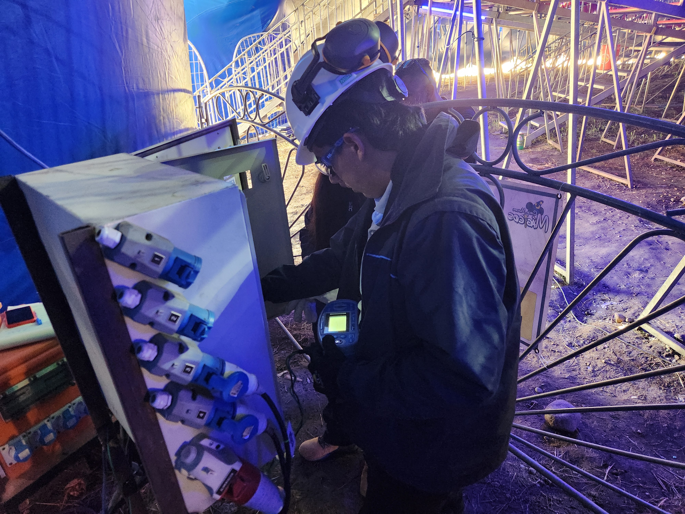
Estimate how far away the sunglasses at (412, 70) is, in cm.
171.0
